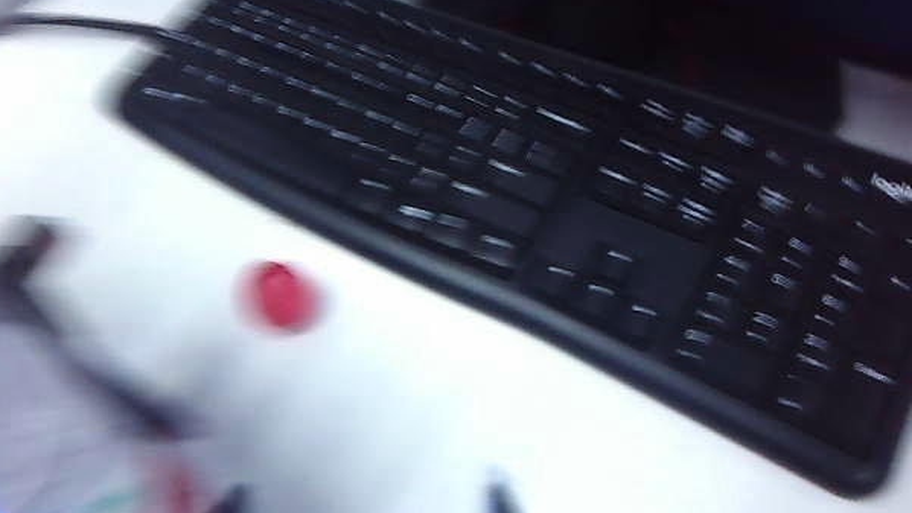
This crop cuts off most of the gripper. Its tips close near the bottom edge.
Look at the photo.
Operator: How far must I push the gripper forward so the fingertips line up with the cap @ [283, 296]? (in cm) Number only.
Robot: 19.1
Operator: Looking down from my wrist, is the cap @ [283, 296] off to my left?
Robot: yes
